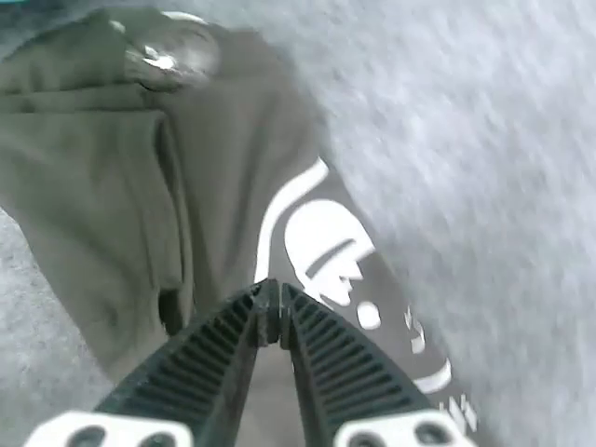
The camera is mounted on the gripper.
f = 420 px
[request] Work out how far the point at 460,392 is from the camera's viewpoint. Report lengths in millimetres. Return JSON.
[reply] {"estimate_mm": 232}
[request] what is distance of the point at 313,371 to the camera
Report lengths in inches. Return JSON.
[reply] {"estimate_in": 3.7}
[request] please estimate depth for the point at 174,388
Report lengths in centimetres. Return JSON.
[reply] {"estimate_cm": 8.5}
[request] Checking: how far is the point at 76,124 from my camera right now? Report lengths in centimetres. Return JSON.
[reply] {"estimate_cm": 17.6}
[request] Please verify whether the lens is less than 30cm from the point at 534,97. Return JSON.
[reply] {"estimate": true}
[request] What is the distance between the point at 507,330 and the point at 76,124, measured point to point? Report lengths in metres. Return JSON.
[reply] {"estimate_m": 0.235}
